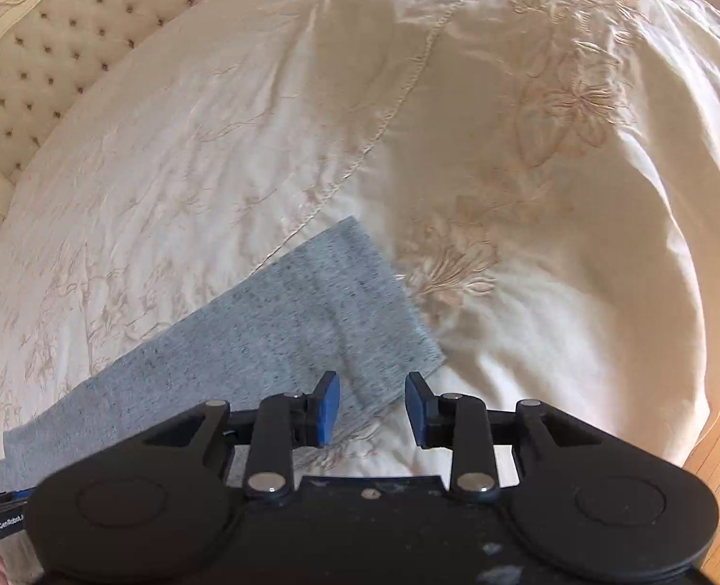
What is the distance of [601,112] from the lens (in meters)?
0.150

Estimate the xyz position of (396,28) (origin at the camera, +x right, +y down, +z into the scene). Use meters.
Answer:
(0.034, -0.267, 0.288)

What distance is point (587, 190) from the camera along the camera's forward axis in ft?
0.568

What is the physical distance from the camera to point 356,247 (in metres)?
0.260

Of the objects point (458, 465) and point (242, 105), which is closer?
point (458, 465)

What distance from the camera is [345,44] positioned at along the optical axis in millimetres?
356

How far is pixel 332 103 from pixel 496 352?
1.053 ft

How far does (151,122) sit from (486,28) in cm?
72.0

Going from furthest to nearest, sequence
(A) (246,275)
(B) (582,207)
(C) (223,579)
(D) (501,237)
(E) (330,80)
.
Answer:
(E) (330,80) → (A) (246,275) → (D) (501,237) → (B) (582,207) → (C) (223,579)

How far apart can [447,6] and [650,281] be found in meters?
0.281

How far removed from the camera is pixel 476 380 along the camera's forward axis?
19.5cm

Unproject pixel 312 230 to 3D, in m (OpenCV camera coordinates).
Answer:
(-0.040, -0.052, 0.298)

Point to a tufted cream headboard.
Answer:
(53,66)

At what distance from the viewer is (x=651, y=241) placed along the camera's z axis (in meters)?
0.151

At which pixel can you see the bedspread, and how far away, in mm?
[555, 218], 194 mm

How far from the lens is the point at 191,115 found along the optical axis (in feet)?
1.717

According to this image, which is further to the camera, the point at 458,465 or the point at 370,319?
the point at 370,319

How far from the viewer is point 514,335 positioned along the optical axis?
193mm

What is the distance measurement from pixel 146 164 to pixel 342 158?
0.402 meters
